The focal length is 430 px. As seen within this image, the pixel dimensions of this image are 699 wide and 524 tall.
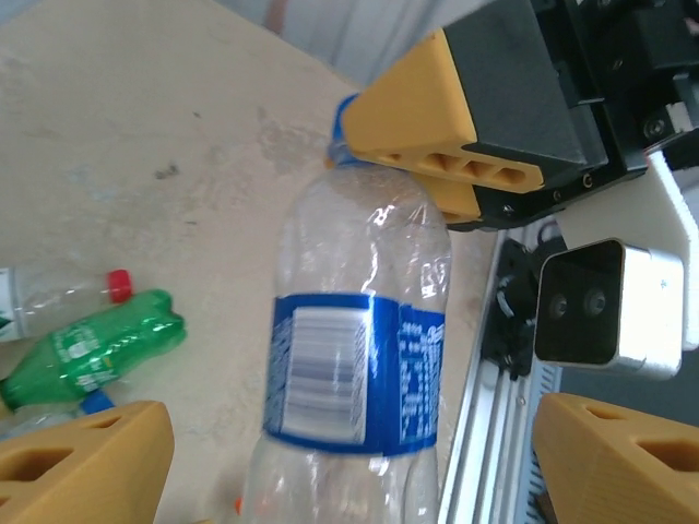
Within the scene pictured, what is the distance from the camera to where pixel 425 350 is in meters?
0.126

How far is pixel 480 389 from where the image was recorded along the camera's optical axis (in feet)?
1.692

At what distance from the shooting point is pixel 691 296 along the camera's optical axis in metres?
0.135

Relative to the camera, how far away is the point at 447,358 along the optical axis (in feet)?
1.707

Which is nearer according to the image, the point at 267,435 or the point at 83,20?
the point at 267,435

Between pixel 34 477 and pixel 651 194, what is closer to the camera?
pixel 34 477

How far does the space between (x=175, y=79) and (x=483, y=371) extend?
21.84 inches

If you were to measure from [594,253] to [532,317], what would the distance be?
1.473 ft

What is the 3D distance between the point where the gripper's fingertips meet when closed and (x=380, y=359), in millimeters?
22

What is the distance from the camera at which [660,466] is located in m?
0.061

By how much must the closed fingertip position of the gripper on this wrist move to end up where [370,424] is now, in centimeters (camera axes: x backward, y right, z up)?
(-1.5, 0.6, -0.8)

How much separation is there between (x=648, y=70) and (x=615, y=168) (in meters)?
0.028

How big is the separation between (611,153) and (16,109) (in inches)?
23.00

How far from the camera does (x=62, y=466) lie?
0.212ft

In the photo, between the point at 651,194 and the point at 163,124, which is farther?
the point at 163,124

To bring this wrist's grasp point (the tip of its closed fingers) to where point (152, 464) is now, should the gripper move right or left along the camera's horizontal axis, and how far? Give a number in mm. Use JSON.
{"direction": "left", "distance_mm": 40}

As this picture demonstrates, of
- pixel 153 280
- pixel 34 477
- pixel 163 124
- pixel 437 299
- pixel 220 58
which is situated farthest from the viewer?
pixel 220 58

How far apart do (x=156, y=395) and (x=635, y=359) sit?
39.1 cm

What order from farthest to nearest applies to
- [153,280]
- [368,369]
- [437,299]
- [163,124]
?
[163,124], [153,280], [437,299], [368,369]

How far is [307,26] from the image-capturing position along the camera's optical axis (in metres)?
0.714

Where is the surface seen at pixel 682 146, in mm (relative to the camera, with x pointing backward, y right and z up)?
(-159, 127, 42)

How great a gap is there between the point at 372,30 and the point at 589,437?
2.387 feet

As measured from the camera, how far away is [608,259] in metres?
0.139

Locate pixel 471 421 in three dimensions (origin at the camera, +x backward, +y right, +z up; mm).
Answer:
(-493, 147, -189)

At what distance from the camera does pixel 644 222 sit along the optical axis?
0.145 meters

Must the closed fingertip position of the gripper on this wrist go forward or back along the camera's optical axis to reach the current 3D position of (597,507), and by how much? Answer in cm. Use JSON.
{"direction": "back", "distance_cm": 2.2}

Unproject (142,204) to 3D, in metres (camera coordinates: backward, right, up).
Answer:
(-0.475, -0.227, 0.061)
